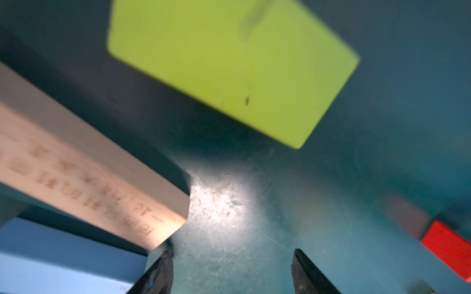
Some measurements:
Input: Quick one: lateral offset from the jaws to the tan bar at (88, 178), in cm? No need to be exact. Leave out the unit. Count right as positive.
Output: -5
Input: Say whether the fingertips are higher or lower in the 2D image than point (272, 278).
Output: higher
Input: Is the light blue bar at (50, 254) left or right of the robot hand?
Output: left
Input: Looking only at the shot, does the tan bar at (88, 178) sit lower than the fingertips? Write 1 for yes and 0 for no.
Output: 0
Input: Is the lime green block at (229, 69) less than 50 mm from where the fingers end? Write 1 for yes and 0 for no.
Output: 0
